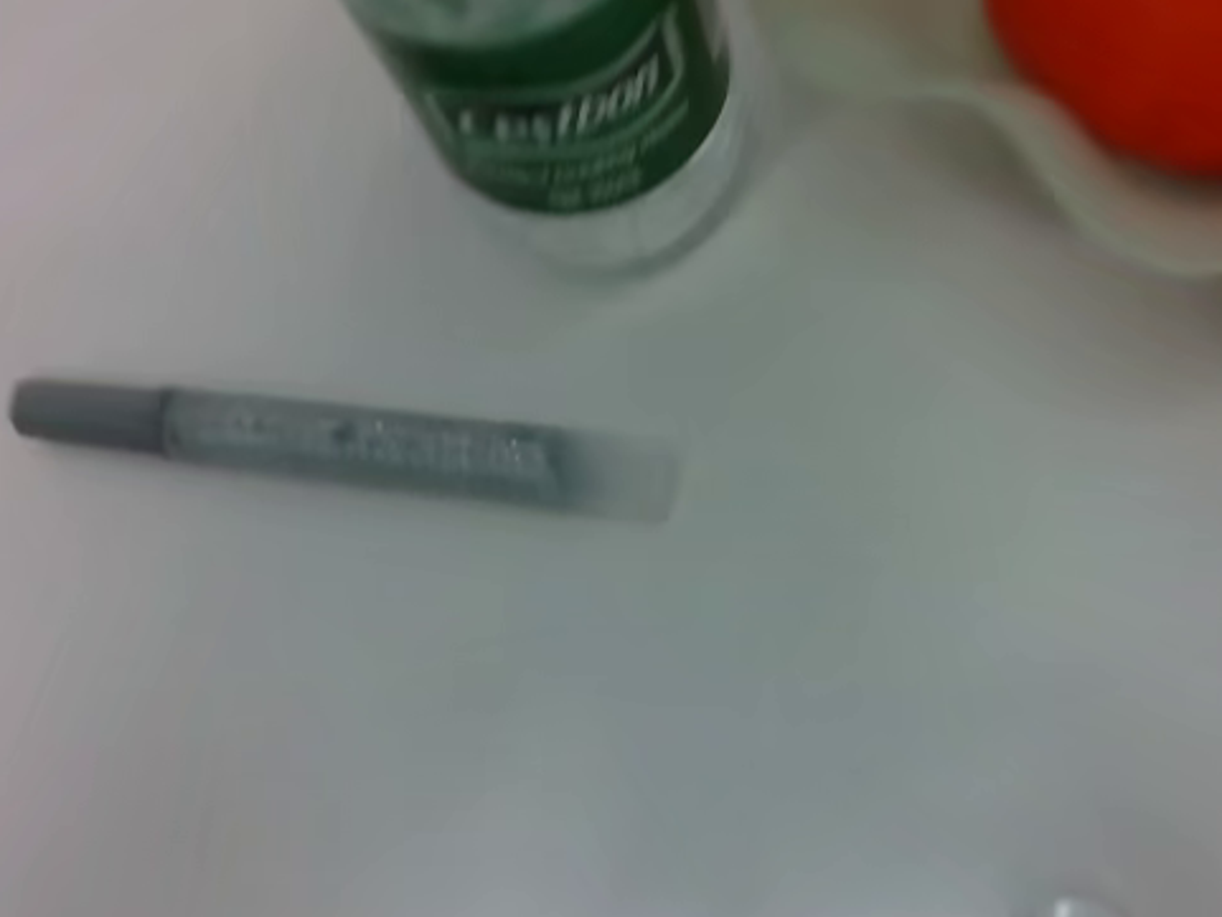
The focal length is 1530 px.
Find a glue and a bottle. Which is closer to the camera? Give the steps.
Glue: at (349, 440), depth ~ 29.4 cm
Bottle: at (590, 72), depth ~ 24.3 cm
Compare the depths: 24.3 < 29.4
Closer to the camera: bottle
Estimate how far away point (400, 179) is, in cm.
32.2
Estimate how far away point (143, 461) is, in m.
0.308
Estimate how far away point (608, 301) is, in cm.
30.7
